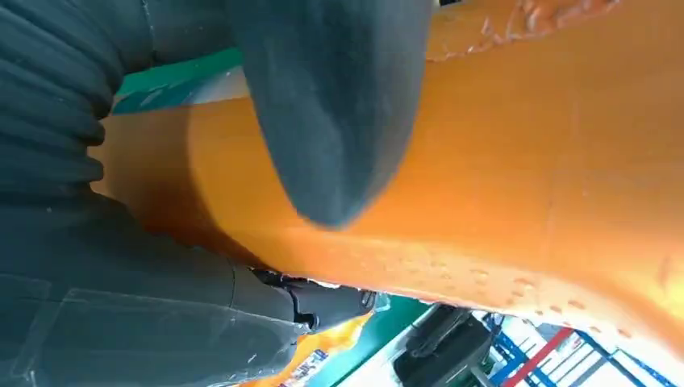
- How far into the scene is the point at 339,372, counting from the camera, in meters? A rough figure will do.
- 0.74 m.
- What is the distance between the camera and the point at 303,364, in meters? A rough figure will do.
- 0.46 m.
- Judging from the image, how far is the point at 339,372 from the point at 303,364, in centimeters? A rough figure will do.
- 31 cm.
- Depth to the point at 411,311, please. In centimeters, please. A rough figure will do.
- 75 cm.
